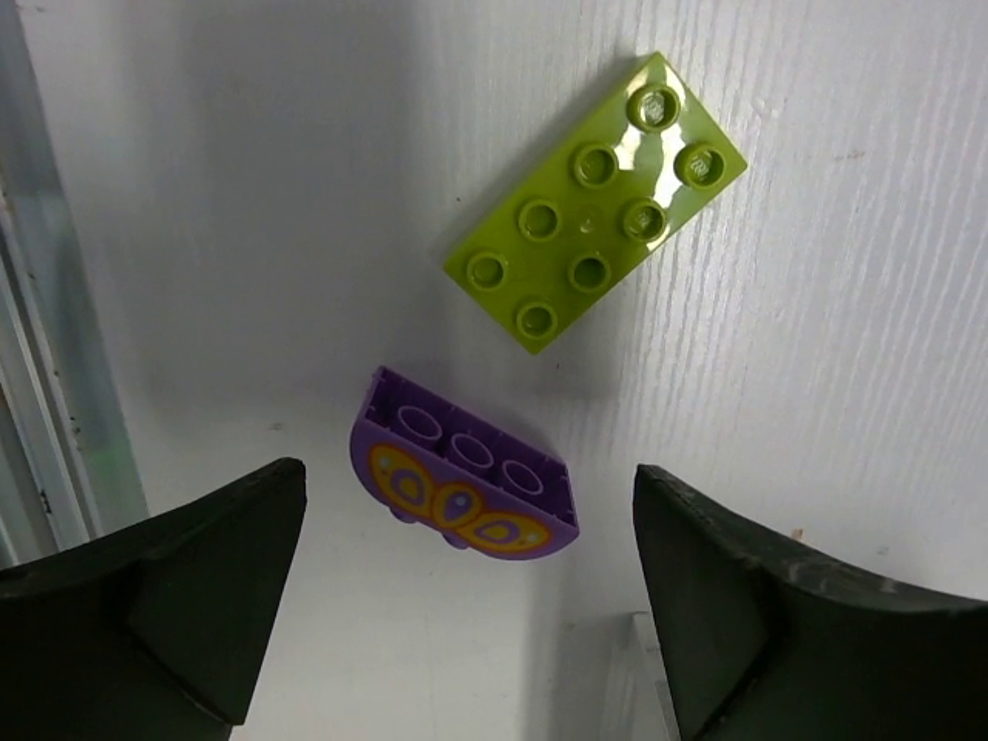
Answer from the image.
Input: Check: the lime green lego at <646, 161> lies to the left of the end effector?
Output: No
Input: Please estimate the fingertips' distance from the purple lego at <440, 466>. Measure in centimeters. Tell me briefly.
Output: About 0.8 centimeters straight-line.
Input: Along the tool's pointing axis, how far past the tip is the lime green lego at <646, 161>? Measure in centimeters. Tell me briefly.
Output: 3.5 centimeters in the pointing direction.
